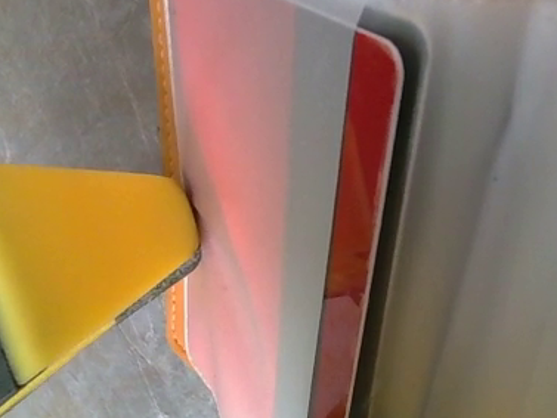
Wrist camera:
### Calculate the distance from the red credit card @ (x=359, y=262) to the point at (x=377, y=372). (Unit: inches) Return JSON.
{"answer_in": 0.7}

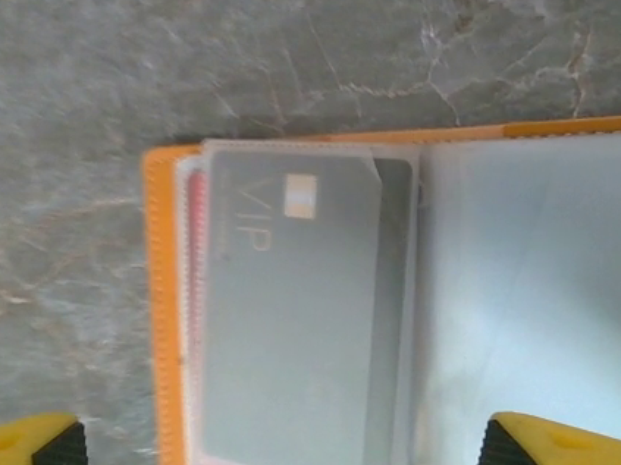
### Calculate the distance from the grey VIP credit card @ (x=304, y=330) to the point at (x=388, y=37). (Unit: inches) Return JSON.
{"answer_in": 3.0}

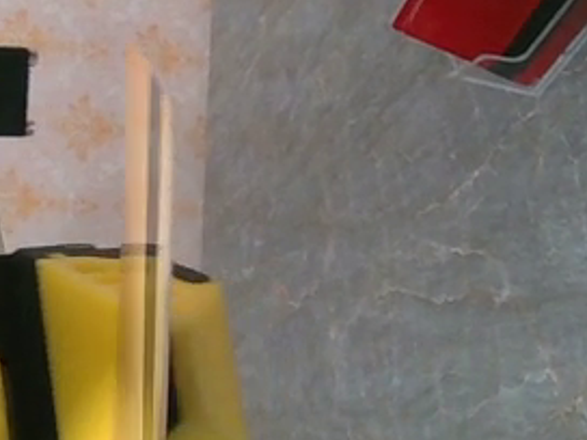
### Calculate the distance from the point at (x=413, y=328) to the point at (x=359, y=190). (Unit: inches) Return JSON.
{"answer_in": 3.5}

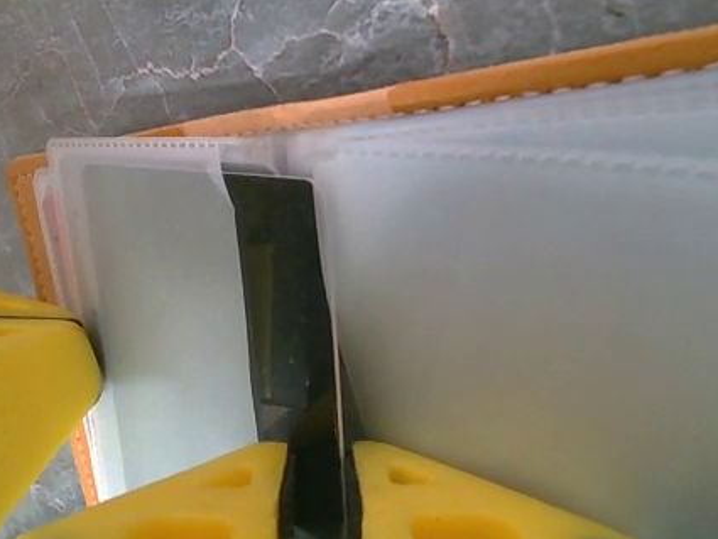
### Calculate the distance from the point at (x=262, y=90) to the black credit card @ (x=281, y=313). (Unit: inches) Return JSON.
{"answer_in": 1.2}

